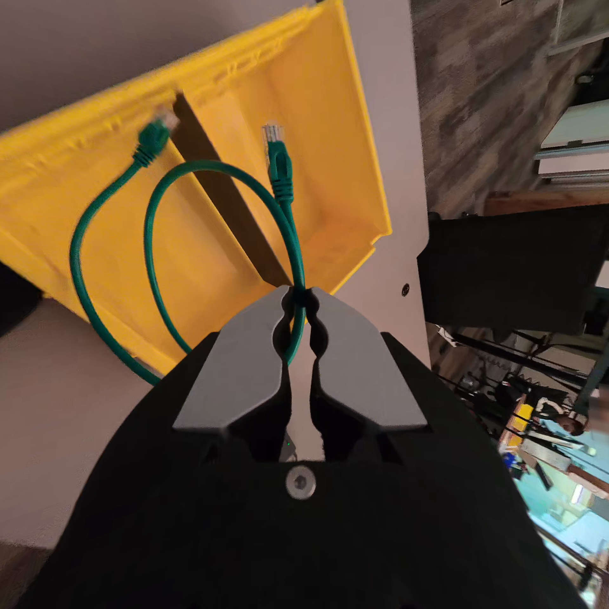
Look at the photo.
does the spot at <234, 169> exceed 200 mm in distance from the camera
no
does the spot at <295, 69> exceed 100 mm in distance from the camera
yes
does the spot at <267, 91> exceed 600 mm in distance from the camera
no
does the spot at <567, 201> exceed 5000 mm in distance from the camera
no
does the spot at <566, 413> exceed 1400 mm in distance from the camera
yes
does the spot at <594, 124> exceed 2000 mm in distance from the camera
yes
